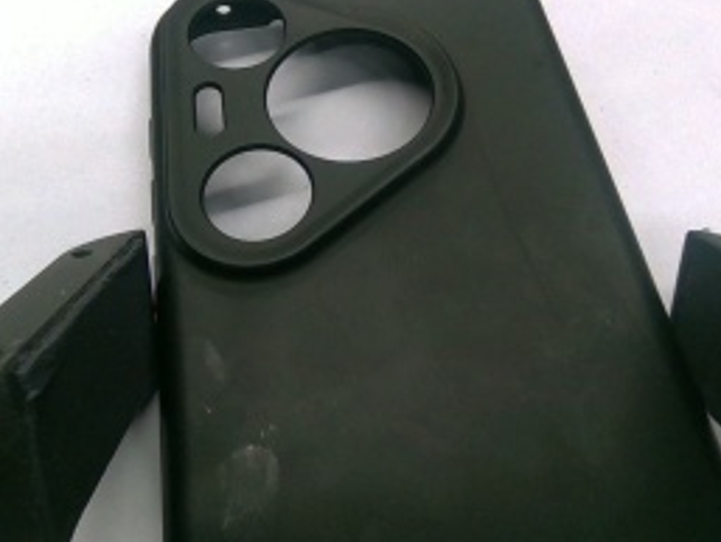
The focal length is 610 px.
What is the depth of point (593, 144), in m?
0.106
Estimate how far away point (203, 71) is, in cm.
11.1
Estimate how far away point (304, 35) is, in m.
0.114
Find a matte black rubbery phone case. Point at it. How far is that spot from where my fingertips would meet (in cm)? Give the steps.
Where the fingertips would meet: pixel (402, 266), depth ≈ 11.2 cm
Matte black rubbery phone case: pixel (436, 436), depth ≈ 8.3 cm
Ahead = object depth - fingertip depth = 8.3 - 11.2 = -2.9 cm
Right of the fingertips ≈ 0.2 cm
Down from the fingertips ≈ 2.3 cm
Distance = √(ahead² + right² + down²) = √((-2.9)² + 0.2² + 2.3²) = 3.7 cm
